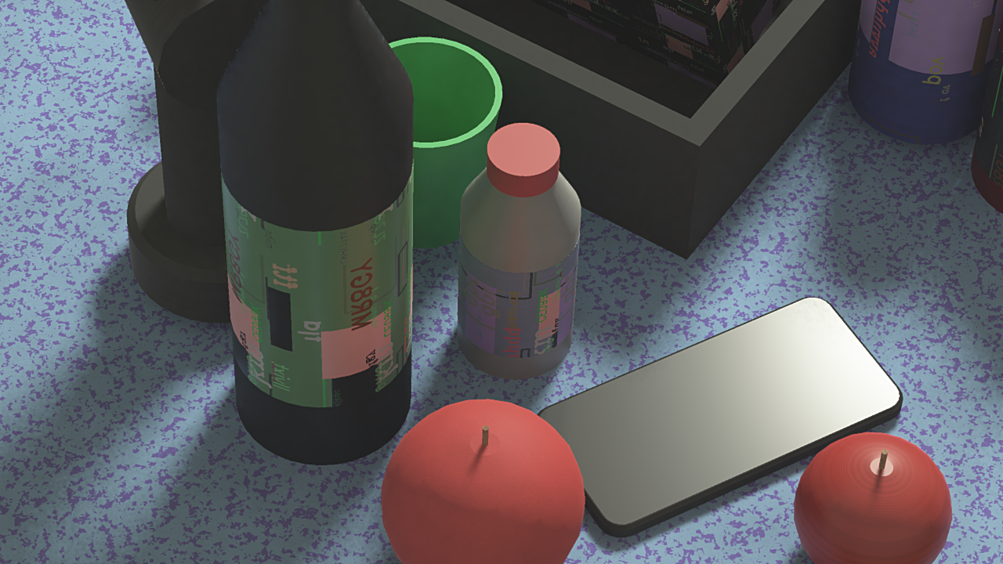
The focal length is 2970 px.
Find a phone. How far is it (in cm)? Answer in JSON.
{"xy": [722, 414], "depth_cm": 127.7}
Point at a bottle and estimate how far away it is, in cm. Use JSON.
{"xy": [518, 257], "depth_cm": 123.5}
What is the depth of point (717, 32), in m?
1.363
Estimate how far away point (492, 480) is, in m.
1.169
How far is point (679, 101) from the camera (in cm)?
140.6
